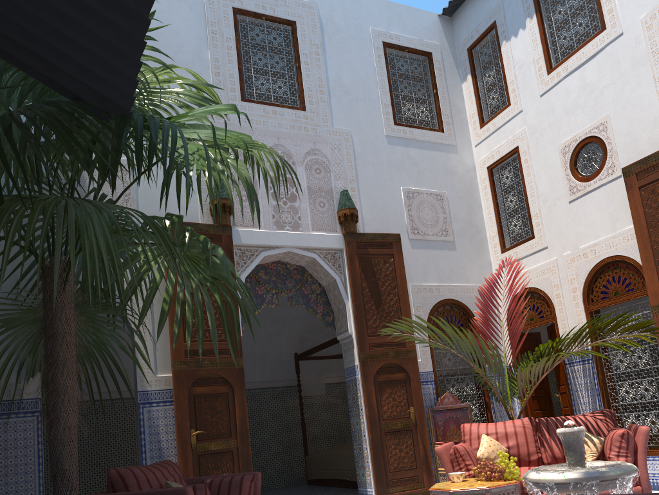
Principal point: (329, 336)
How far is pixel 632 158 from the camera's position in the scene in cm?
453

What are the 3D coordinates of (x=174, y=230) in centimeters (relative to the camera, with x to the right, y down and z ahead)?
(-90, -62, 328)

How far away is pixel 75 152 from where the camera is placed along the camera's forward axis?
2.16 meters

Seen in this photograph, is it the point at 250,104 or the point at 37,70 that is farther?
the point at 250,104

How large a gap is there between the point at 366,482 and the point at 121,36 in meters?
3.97

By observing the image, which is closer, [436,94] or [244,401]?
[244,401]

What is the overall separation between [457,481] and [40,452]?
284cm

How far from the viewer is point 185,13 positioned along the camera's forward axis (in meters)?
5.07

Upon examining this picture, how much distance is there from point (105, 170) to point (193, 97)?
1.29 metres

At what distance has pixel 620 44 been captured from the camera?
4.59 m

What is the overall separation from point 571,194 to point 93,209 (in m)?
4.29

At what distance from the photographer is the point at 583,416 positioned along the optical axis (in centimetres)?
407

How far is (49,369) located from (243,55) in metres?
5.28

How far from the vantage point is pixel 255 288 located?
515 cm

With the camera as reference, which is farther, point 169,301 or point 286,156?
point 286,156

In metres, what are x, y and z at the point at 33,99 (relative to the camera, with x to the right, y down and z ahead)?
(-1.58, -1.26, 3.01)

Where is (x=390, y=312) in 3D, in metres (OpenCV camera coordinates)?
(0.56, -0.22, 5.24)

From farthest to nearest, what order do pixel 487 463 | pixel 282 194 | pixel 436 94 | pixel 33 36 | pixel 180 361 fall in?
1. pixel 436 94
2. pixel 282 194
3. pixel 180 361
4. pixel 487 463
5. pixel 33 36

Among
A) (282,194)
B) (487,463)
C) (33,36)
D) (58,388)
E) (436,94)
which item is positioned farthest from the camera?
(436,94)

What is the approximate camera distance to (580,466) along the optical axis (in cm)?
214

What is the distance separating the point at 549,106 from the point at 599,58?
0.58m

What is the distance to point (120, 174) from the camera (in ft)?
14.8

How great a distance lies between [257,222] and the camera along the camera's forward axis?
4.95 m
